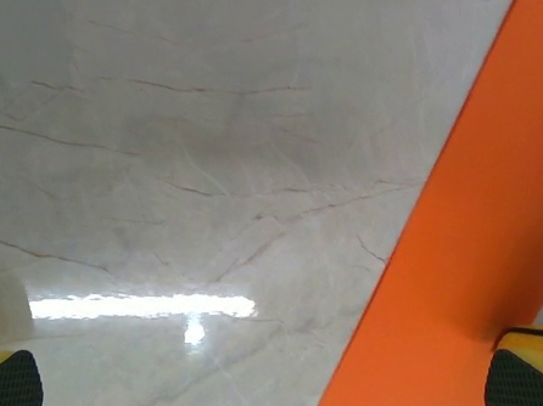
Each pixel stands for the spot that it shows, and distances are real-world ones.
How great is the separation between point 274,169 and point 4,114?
0.061 m

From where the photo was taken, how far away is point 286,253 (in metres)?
0.130

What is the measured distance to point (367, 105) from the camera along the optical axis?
0.128m

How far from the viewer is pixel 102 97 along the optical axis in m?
0.094

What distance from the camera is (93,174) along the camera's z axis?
9.8 centimetres

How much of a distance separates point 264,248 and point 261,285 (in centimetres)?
1.1

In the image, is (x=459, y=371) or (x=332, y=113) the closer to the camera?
(x=332, y=113)

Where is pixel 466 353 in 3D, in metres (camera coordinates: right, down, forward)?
(0.075, 0.058, 0.187)

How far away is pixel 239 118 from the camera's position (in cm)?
11.1

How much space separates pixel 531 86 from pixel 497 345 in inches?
4.11

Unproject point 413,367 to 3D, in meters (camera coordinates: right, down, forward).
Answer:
(0.051, 0.059, 0.174)

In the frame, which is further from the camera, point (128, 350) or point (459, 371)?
point (459, 371)

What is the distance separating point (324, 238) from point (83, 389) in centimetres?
7.2

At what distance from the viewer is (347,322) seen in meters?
0.151

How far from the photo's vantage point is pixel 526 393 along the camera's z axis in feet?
0.271

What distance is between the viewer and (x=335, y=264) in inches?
5.52

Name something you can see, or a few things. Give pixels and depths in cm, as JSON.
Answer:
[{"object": "table", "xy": [117, 120], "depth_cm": 9.7}]

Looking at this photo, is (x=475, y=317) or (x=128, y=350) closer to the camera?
(x=128, y=350)
